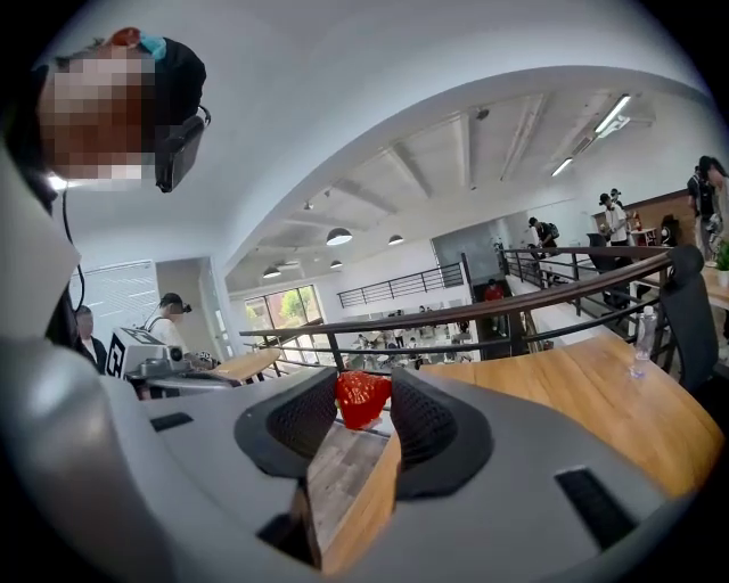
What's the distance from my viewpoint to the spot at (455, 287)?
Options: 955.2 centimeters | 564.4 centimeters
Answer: 564.4 centimeters
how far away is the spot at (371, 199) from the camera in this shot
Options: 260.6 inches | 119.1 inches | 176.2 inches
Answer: 176.2 inches
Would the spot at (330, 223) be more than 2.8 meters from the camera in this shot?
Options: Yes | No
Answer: Yes
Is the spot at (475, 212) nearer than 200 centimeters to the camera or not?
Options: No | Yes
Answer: No
